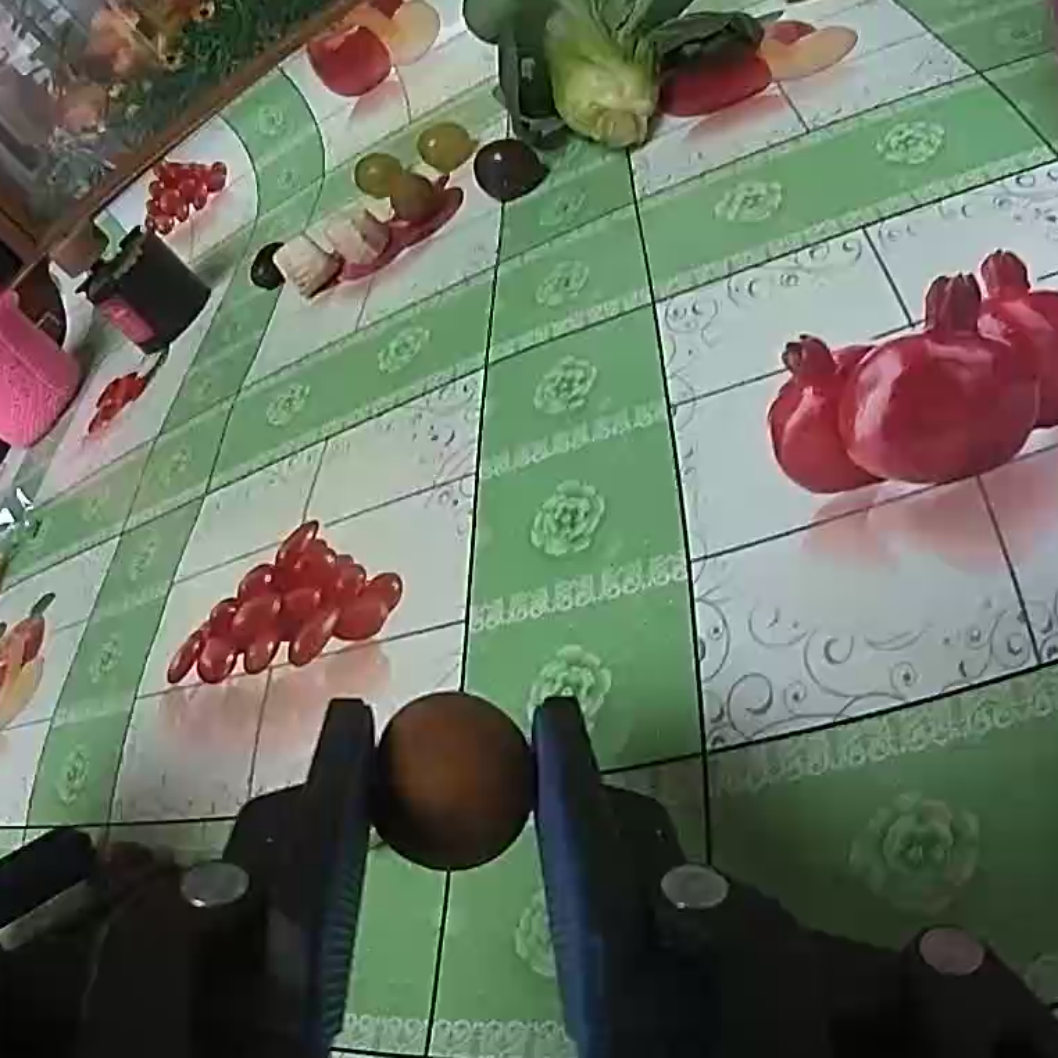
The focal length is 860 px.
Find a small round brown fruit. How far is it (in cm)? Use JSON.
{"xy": [451, 797], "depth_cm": 10.6}
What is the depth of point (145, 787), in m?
0.247
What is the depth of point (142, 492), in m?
0.379
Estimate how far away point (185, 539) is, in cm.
32.4
